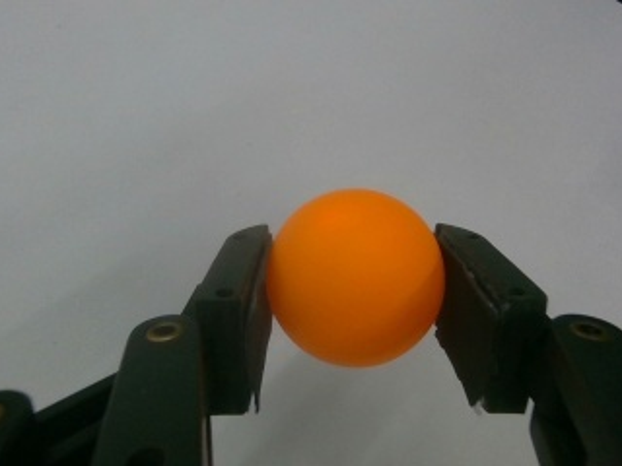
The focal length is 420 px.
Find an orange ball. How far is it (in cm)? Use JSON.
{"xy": [354, 280], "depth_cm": 6.9}
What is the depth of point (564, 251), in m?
0.207
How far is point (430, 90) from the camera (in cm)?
25.5
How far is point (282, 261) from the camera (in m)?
0.078
